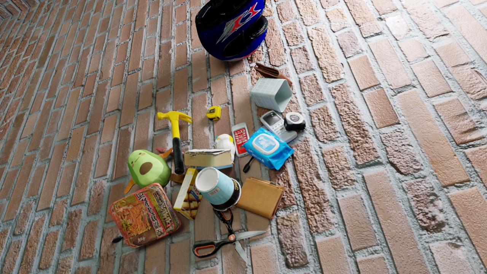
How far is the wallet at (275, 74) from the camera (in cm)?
126.9
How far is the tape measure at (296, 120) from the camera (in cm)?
114.2
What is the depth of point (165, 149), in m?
1.275
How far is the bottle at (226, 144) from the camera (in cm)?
116.9
